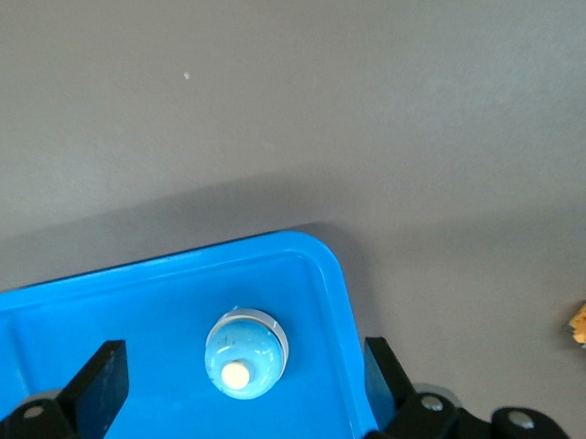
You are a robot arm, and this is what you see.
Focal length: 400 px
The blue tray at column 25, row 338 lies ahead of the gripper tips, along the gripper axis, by 189 mm.
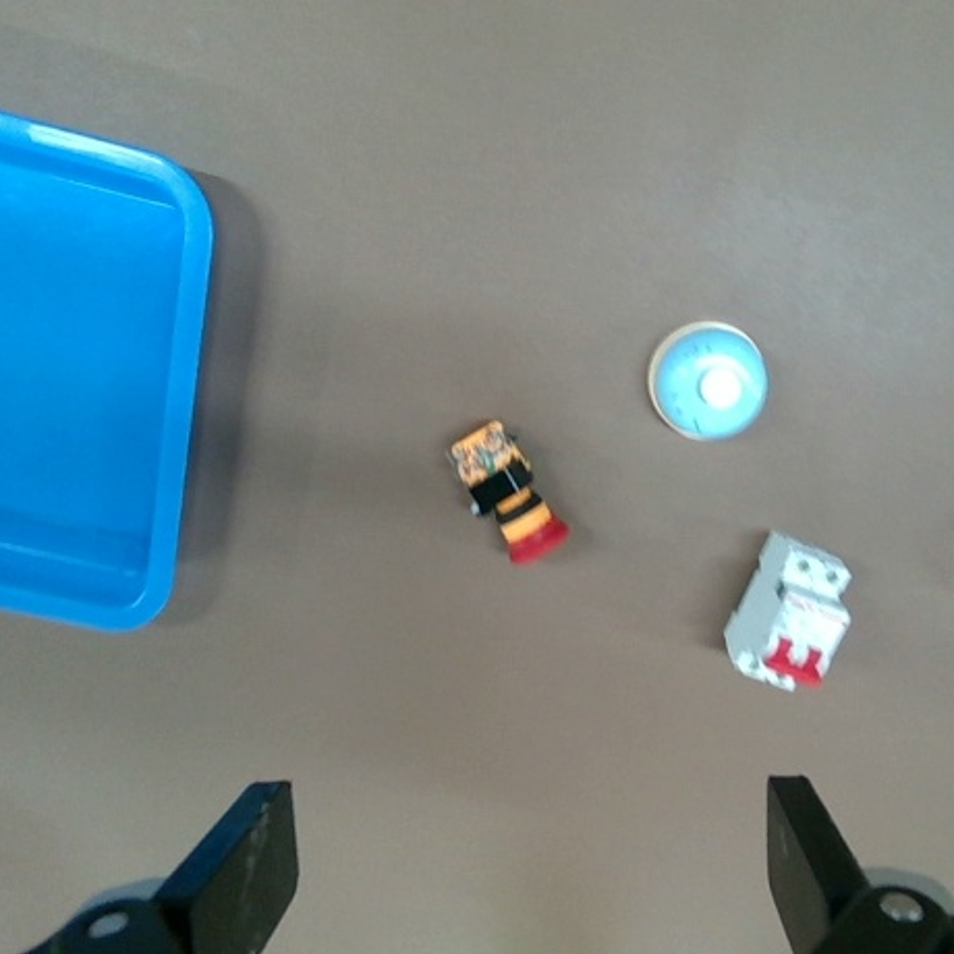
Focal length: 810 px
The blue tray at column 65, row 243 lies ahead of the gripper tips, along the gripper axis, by 287 mm.
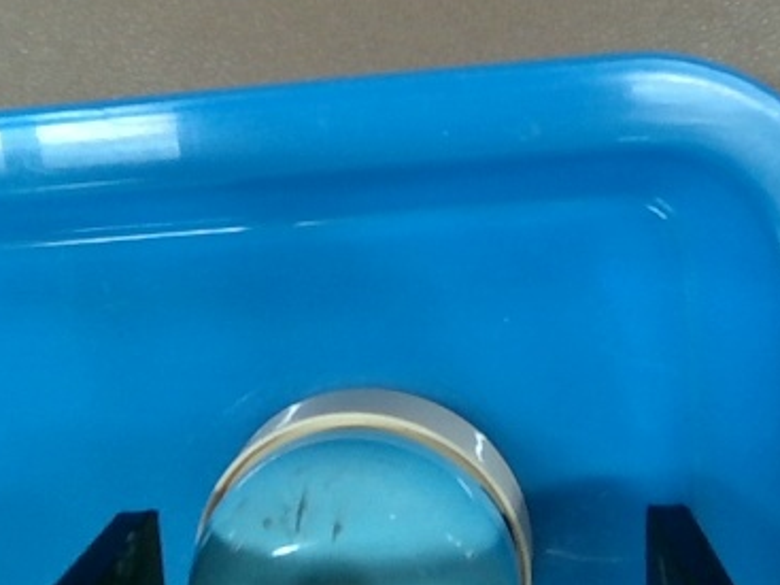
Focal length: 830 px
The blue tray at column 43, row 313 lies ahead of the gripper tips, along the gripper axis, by 7 mm.
